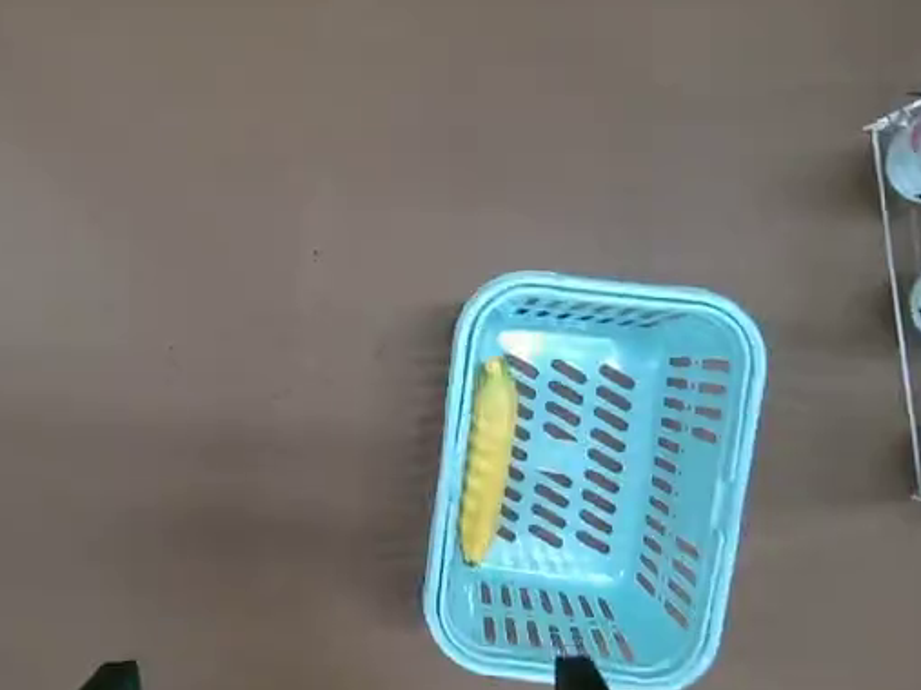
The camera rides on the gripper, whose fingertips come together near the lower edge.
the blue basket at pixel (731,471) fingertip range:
15.1 inches
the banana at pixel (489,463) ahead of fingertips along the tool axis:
16.5 inches
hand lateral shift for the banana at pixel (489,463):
3.4 inches to the right
